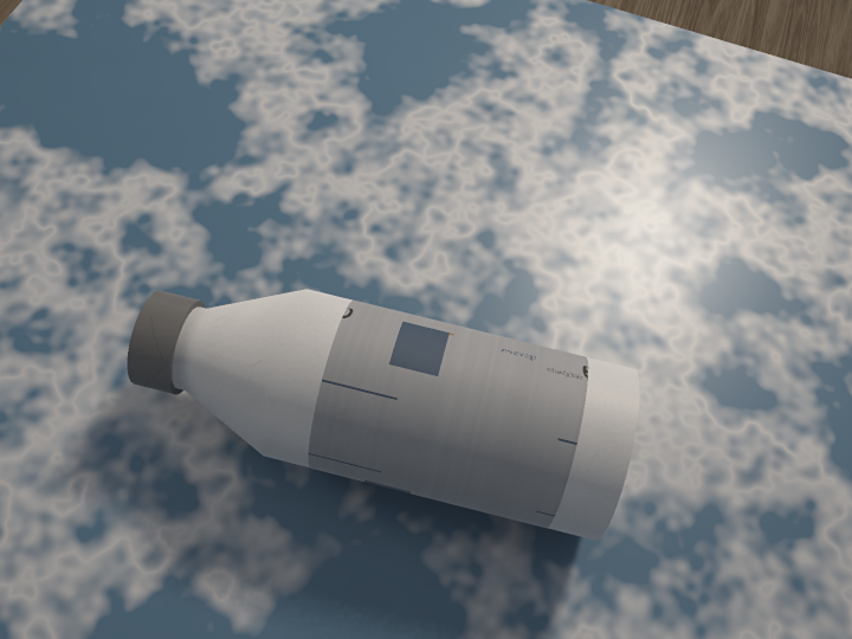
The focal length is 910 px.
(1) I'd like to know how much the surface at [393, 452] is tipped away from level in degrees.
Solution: 58
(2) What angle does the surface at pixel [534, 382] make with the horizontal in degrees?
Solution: 8
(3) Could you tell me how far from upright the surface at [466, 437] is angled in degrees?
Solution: 54
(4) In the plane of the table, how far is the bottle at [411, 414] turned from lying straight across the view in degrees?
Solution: 13
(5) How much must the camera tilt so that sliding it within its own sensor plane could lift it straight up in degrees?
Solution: 61
